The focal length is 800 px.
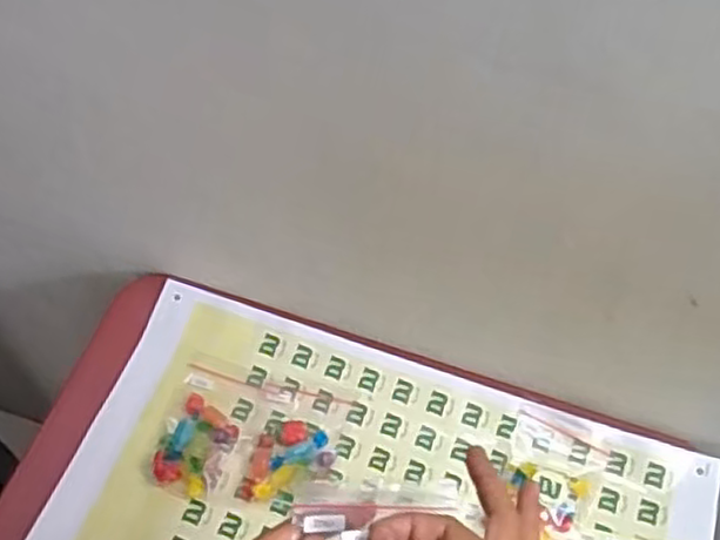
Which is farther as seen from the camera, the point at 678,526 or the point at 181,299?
the point at 181,299

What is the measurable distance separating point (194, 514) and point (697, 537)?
0.383m

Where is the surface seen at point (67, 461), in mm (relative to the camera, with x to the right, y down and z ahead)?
(-232, 152, 632)

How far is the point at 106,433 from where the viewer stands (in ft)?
2.126

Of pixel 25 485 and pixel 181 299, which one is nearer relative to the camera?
pixel 25 485

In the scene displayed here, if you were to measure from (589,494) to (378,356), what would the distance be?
0.663 feet

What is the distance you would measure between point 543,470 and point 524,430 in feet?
0.121

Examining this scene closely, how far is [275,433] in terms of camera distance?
0.650m

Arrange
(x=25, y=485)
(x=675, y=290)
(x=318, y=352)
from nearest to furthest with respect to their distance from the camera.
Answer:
(x=675, y=290)
(x=25, y=485)
(x=318, y=352)

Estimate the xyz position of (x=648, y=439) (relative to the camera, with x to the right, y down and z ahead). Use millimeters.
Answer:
(235, 138, 652)

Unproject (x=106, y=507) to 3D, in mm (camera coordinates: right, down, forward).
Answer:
(-197, 185, 620)

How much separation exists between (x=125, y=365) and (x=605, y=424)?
0.403 m

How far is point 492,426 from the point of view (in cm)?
66.1

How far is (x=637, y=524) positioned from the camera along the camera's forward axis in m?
0.624

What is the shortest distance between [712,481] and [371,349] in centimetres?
28.9

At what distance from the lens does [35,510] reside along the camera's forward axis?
60.9cm

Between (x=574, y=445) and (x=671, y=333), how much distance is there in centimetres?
16.2

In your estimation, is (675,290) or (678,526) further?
(678,526)

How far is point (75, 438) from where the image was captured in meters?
0.641

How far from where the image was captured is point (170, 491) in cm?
62.1

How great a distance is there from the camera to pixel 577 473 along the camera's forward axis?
25.33 inches

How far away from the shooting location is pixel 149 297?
71.0 centimetres

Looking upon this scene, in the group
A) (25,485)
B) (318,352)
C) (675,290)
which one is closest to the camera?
(675,290)
